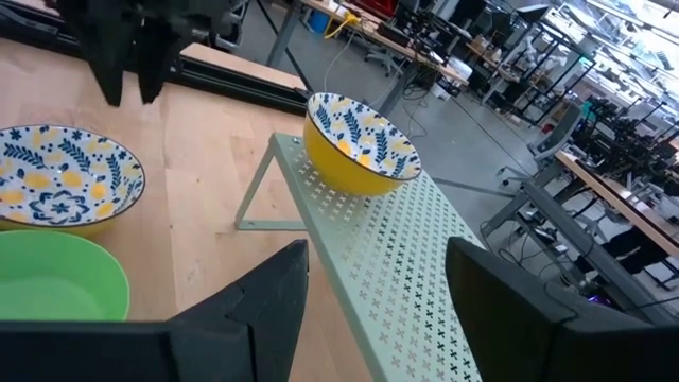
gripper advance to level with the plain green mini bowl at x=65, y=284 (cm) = 13.0
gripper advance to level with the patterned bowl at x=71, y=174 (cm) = 21.7
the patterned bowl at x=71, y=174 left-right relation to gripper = left
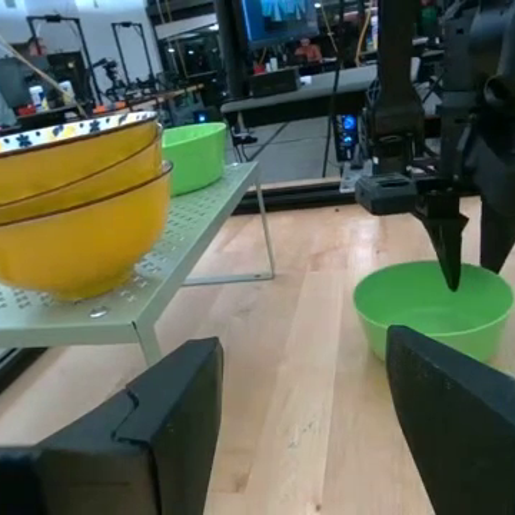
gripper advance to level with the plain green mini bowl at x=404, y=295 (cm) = 27.4
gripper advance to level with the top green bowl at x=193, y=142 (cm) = 32.6
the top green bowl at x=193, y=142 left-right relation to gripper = left
